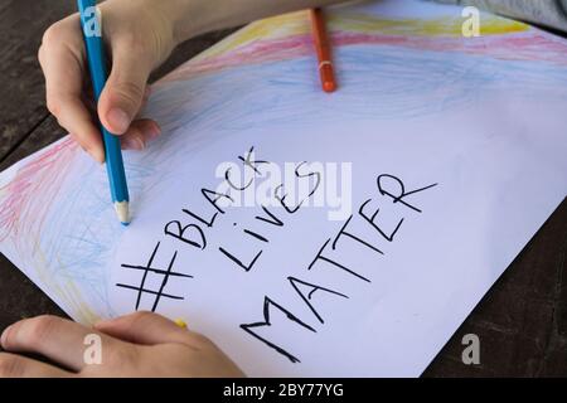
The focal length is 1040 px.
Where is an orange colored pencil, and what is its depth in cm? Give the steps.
Location: (323, 51)
Edges: (315, 9), (330, 91)
Size in pixels = √((330 - 315)² + (91 - 9)²) = 83 px
Actual size ≈ 5.7 cm
Depth = focal length · actual size / size in pixels = 1040 · 5.7 / 83 = 71.4 cm
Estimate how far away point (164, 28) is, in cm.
68.9
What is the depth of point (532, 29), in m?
0.722
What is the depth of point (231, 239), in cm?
60.6
